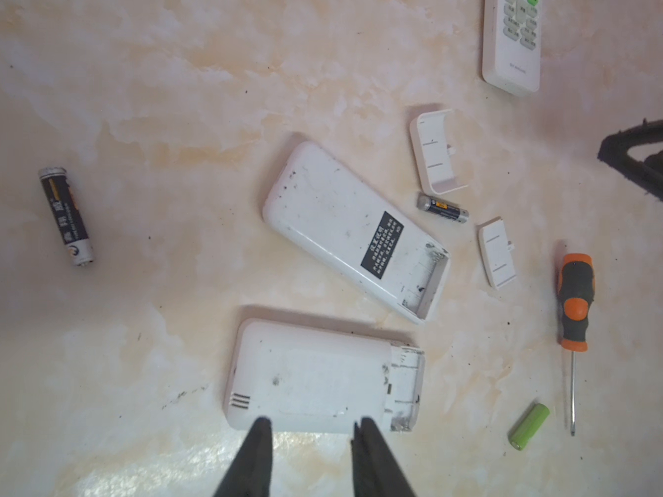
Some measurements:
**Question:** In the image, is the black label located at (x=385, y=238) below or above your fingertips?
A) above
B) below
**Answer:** A

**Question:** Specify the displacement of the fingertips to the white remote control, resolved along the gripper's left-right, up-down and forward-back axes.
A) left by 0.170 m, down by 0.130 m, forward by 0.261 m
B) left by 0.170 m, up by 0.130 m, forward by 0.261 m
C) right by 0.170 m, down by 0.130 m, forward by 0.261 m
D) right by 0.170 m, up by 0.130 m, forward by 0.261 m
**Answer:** D

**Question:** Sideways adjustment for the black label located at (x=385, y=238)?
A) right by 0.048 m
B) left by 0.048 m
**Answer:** A

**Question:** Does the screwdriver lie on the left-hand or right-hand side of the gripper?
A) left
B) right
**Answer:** B

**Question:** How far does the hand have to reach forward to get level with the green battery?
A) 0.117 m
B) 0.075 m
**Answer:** A

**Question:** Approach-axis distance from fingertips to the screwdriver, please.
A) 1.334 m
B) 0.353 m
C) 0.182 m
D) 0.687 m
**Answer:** C

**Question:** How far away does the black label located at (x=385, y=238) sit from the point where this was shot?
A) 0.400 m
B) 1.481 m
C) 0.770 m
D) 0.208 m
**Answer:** D

